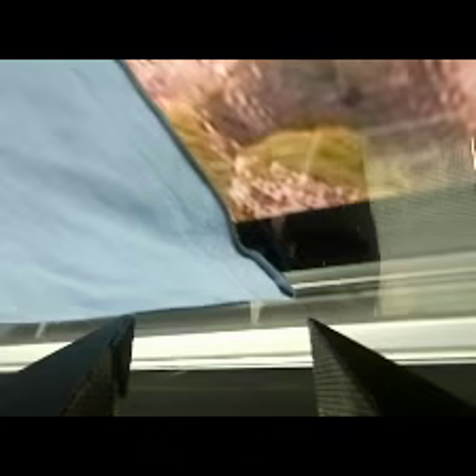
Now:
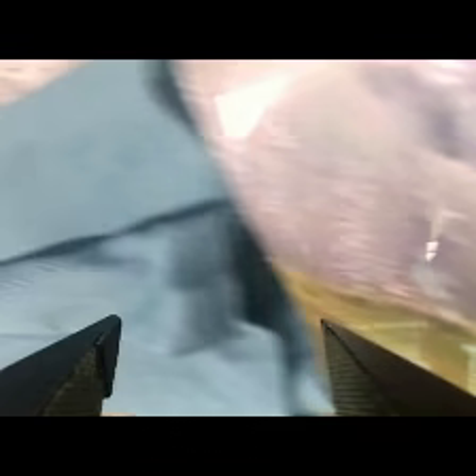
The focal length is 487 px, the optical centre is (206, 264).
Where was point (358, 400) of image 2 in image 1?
on the gripper
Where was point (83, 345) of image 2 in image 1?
on the gripper
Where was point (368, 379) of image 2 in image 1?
on the gripper
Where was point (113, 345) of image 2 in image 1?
on the gripper
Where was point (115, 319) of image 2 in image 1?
on the gripper
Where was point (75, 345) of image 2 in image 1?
on the gripper
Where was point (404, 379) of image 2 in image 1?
on the gripper
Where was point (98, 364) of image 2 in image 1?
on the gripper
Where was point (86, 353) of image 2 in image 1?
on the gripper
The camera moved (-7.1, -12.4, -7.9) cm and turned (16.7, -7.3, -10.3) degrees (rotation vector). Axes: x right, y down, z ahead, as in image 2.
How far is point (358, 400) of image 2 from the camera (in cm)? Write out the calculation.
In image 1: it moves with the camera, so can't triangulate
Estimated depth ≈ 13.5 cm
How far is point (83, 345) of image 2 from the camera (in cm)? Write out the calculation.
In image 1: it moves with the camera, so can't triangulate
Estimated depth ≈ 13.8 cm
